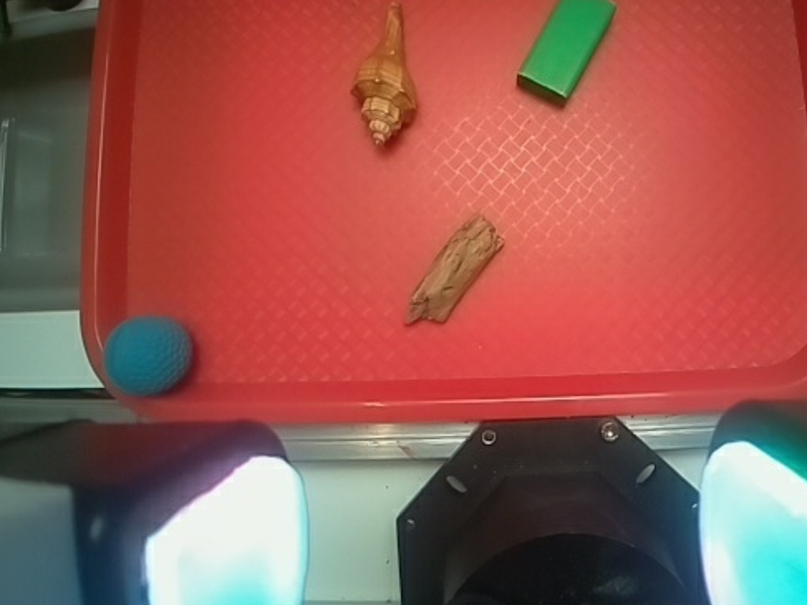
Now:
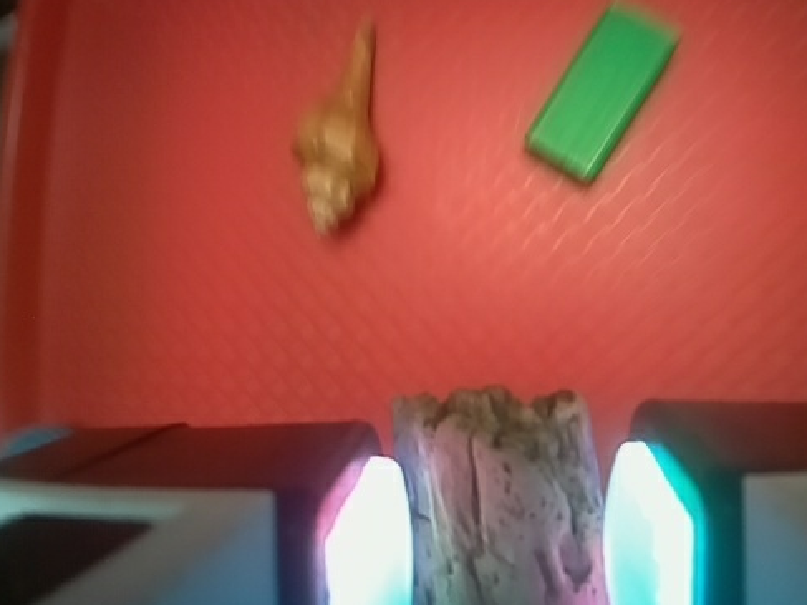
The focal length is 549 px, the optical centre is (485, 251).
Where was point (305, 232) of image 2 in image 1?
[359, 150]
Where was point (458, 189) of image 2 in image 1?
[470, 116]
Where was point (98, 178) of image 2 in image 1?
[179, 126]
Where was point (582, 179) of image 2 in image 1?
[559, 101]
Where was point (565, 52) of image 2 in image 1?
[539, 20]
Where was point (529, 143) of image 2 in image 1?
[520, 78]
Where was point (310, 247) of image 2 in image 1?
[362, 164]
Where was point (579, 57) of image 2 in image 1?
[550, 20]
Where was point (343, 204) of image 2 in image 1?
[396, 125]
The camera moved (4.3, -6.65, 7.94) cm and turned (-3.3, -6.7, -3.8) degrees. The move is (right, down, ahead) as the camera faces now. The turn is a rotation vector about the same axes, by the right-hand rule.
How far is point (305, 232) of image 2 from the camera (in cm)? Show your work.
Same point in image 1: (359, 150)
Lens distortion: small
Corrected for the turn = (359, 150) rotated by (3.3, 6.7, 3.8) degrees = (432, 113)
Disparity in x = 432 - 305 = 127 px
Pixels from centre = 432 - 485 = -53 px
Depth = (focal length * move right - pixels from centre * move ahead) / disparity = (549 * 4.3 - (-53) * 7.94) / 127 = (2360.7 - (-420.82)) / 127 = 2781.52 / 127 = 21.9 cm
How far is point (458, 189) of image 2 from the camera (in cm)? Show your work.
Same point in image 1: (470, 116)
Lens distortion: small
Corrected for the turn = (470, 116) rotated by (3.3, 6.7, 3.8) degrees = (545, 83)
Disparity in y = 83 - 189 = -106 px
Pixels from centre = 83 - 251 = -168 px
Depth = (focal length * move down - pixels from centre * move ahead) / disparity = (549 * (-6.65) - (-168) * 7.94) / (-106) = (-3650.85 - (-1333.92)) / (-106) = -2316.93 / (-106) = 21.9 cm
